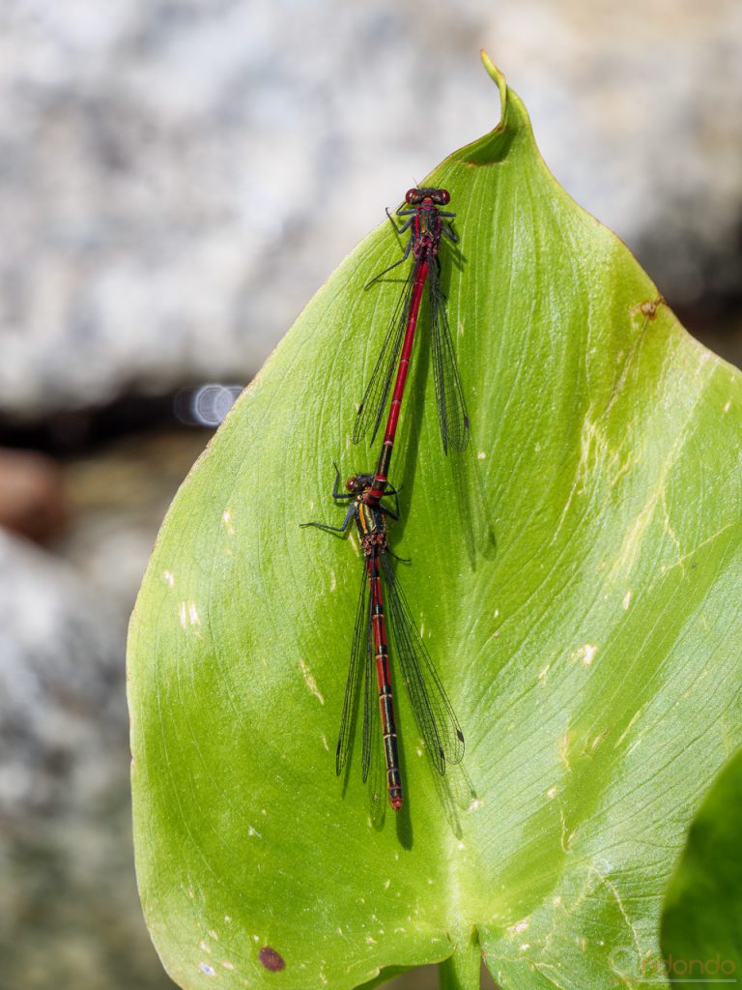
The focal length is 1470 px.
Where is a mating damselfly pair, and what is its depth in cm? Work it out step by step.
Position in the image: (373, 513)
Edges: (393, 806), (422, 188)
Span in pixels = sqrt((422 - 393)^2 + (806 - 188)^2) = 619 px
True span: about 6.5 cm
Distance from the camera = focal length * true span / span in pixels = 1470 * 6.5 / 619 = 15.4 cm
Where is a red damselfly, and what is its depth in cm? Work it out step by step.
Position in the image: (377, 652)
Edges: (359, 477), (401, 806)
Span in pixels = sqrt((401 - 359)^2 + (806 - 477)^2) = 332 px
True span: about 3.5 cm
Distance from the camera = focal length * true span / span in pixels = 1470 * 3.5 / 332 = 15.5 cm
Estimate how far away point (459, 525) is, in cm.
15.5
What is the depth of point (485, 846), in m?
0.15
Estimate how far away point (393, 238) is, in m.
0.15
